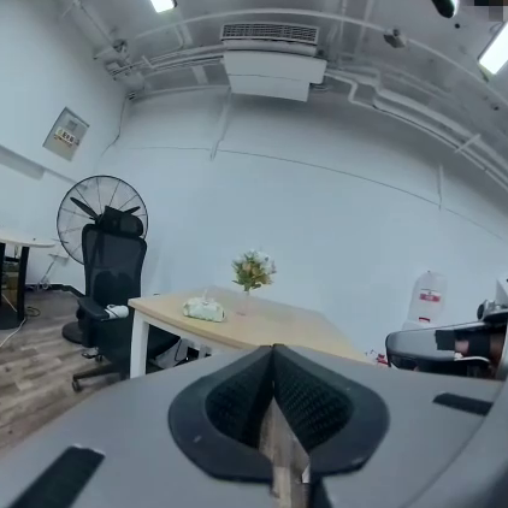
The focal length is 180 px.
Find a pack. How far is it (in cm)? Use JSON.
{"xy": [205, 308], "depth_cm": 68.2}
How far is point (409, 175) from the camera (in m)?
1.644
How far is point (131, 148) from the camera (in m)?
1.824
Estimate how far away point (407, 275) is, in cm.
155.7
